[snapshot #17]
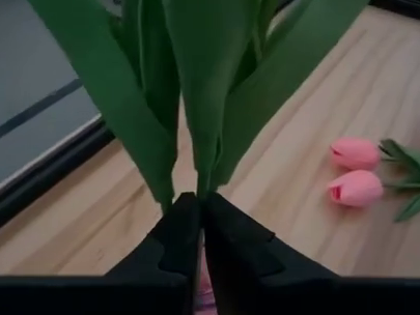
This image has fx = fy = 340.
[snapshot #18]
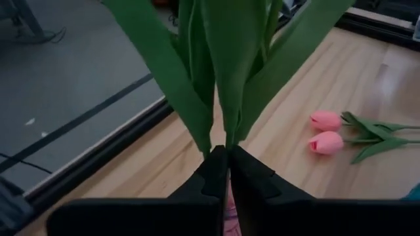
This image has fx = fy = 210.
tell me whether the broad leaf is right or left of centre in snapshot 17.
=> right
